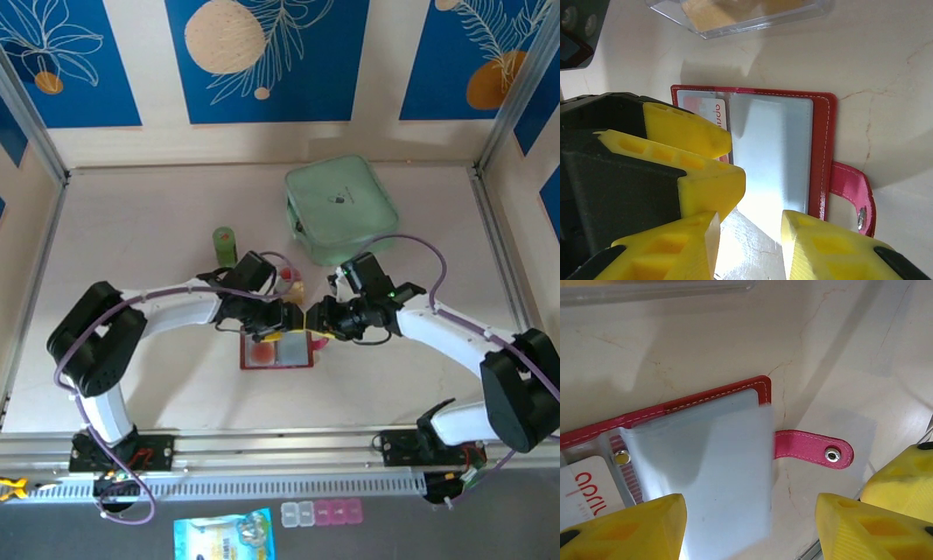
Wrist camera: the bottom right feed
How far apart are the jaw tips and the credit card seen at (586, 490)? -> 6.1 centimetres.
